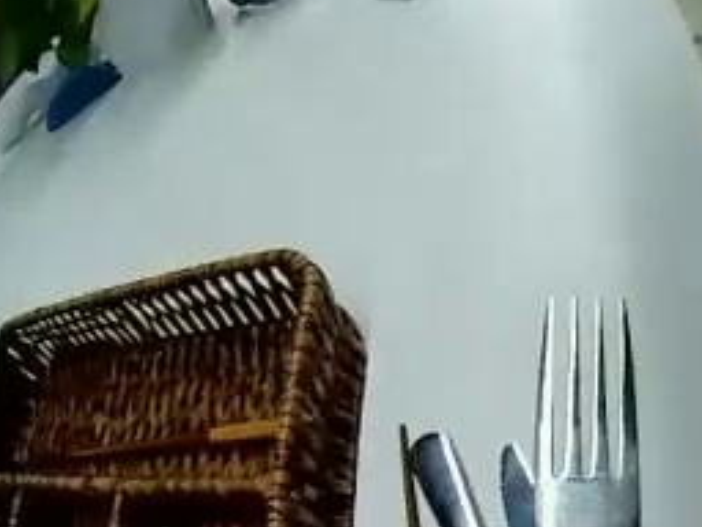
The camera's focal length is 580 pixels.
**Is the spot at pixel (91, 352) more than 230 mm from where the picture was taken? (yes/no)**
Yes.

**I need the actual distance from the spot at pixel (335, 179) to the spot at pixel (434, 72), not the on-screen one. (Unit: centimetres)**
~11.4 cm.

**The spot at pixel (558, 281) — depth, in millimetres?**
~246 mm.

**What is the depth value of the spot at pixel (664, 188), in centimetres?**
~25.9 cm.

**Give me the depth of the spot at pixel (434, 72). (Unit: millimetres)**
~395 mm.

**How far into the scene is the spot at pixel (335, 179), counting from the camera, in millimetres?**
~351 mm.

